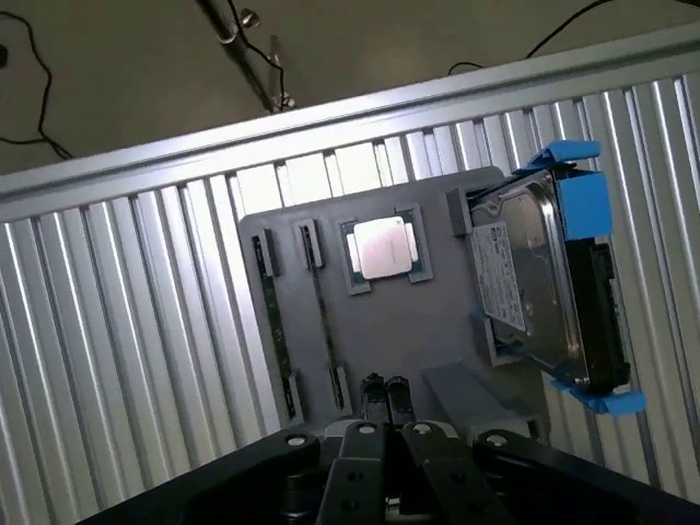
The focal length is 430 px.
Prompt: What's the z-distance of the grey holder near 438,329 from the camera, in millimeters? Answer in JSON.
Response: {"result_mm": 327}

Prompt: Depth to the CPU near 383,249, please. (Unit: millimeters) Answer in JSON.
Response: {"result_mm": 314}

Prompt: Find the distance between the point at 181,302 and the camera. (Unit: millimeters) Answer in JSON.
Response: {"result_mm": 344}

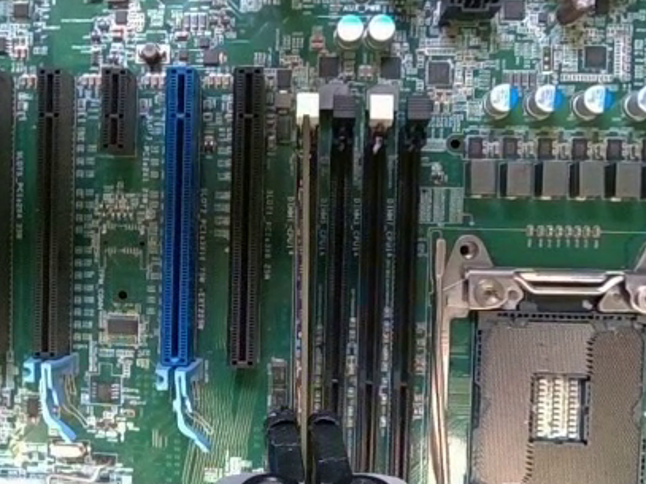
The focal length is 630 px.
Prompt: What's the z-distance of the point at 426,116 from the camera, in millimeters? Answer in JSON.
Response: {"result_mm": 178}

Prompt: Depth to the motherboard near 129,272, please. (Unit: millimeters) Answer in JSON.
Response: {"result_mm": 194}

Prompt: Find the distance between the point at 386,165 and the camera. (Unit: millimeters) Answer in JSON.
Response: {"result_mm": 193}

